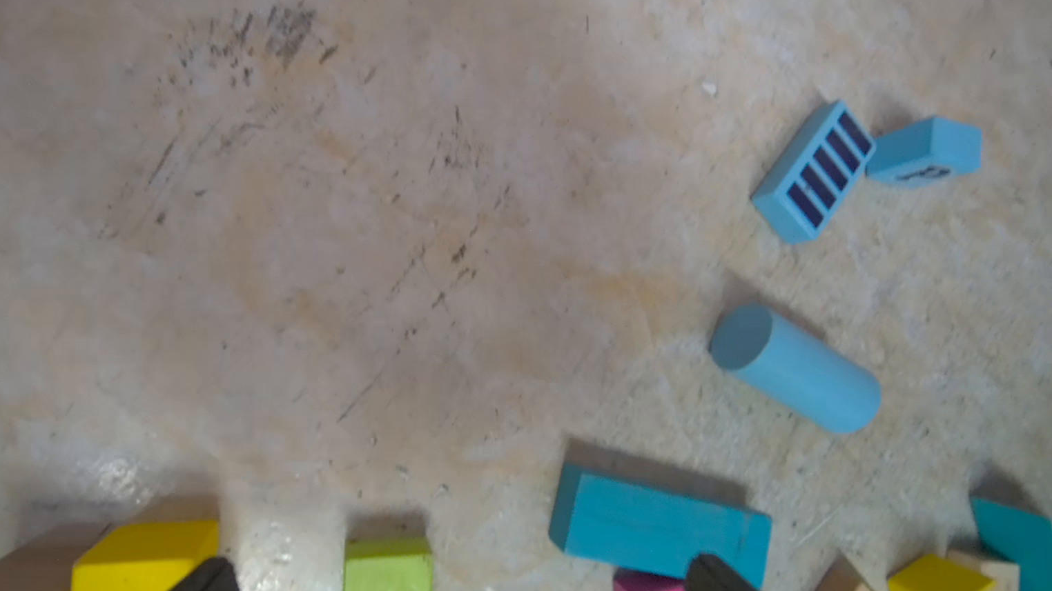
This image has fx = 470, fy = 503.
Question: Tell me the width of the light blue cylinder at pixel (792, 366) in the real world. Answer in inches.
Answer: 1.1 in

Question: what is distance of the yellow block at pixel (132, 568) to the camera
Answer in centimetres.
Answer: 12.5 cm

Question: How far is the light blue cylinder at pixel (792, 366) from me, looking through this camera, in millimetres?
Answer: 180 mm

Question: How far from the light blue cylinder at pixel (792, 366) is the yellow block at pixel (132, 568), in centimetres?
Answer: 22.8 cm

